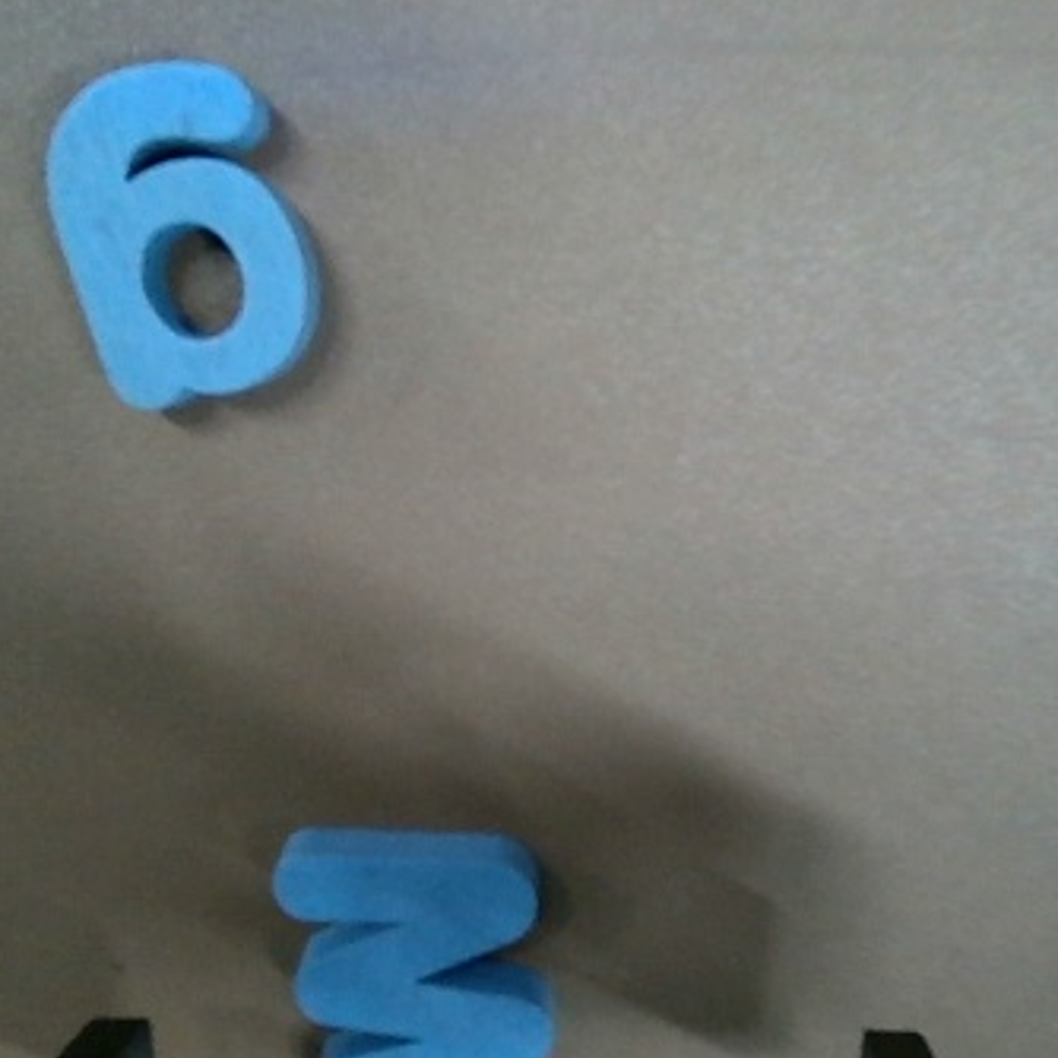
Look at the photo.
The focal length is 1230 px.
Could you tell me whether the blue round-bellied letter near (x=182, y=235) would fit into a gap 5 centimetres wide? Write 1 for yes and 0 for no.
1
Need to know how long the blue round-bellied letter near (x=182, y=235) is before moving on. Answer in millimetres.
I'd guess 33 millimetres.
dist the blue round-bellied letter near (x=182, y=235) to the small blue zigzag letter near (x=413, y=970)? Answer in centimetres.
Approximately 9 centimetres.
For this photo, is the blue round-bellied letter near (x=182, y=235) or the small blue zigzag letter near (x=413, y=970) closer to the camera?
The blue round-bellied letter, I think.
